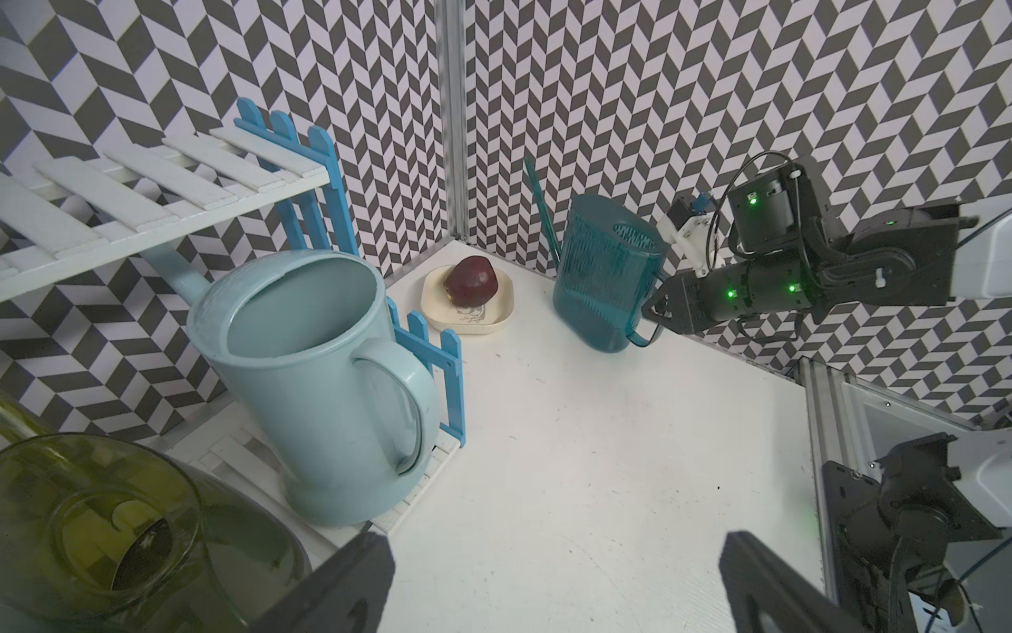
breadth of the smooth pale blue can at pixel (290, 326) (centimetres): 9.9
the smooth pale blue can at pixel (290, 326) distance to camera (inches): 9.7
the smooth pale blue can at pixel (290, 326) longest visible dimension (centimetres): 21.6
